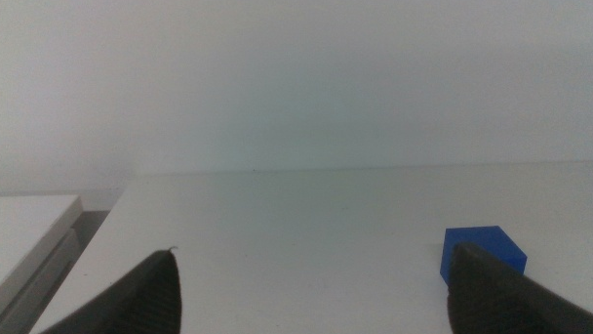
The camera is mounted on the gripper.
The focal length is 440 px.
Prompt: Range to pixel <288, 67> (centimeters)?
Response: 59.1

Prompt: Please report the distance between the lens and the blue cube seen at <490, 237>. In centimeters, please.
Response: 39.0

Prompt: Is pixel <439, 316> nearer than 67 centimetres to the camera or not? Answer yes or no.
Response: yes

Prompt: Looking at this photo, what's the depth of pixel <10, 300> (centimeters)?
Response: 44.1

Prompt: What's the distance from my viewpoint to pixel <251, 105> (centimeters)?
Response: 61.3

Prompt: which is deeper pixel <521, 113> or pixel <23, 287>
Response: pixel <521, 113>

